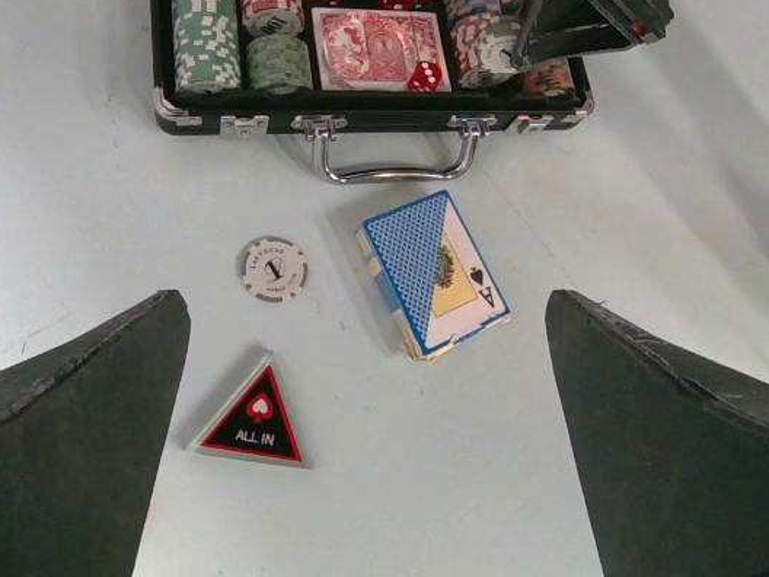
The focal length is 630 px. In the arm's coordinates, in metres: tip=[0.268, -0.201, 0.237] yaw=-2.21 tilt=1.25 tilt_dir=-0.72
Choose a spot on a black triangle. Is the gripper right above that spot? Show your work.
Black triangle: pixel (252, 432)
Where the gripper would land: (269, 396)
Error right in the image ≈ -0.008 m
Error up in the image ≈ -0.020 m
Image right, in the arm's axes = (cos(yaw), sin(yaw)) = (cos(-2.21), sin(-2.21)) = (-0.597, -0.803)
Image up, in the arm's axes = (-sin(yaw), cos(yaw)) = (0.803, -0.597)
Move = error right * image right + error up * image up = -0.008 * (-0.597, -0.803) + (-0.020) * (0.803, -0.597) = (-0.011, 0.018) m
Goal = tip + move = (0.268, -0.201) + (-0.011, 0.018) = (0.257, -0.183) m
Length of the move = sqrt((-0.011)^2 + 0.018^2) = 0.021 m
Lined up (within 0.02 m)? 0.021 >= 0.02, so no
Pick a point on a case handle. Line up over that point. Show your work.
Case handle: pixel (318, 126)
Where the gripper would land: (269, 396)
Error right in the image ≈ 0.018 m
Error up in the image ≈ 0.158 m
Image right, in the arm's axes = (cos(yaw), sin(yaw)) = (cos(-2.21), sin(-2.21)) = (-0.597, -0.803)
Image up, in the arm's axes = (-sin(yaw), cos(yaw)) = (0.803, -0.597)
Move = error right * image right + error up * image up = 0.018 * (-0.597, -0.803) + 0.158 * (0.803, -0.597) = (0.116, -0.109) m
Goal = tip + move = (0.268, -0.201) + (0.116, -0.109) = (0.384, -0.310) m
Length of the move = sqrt(0.116^2 + (-0.109)^2) = 0.159 m
Lined up before the move (within 0.02 m)? 0.159 >= 0.02, so no
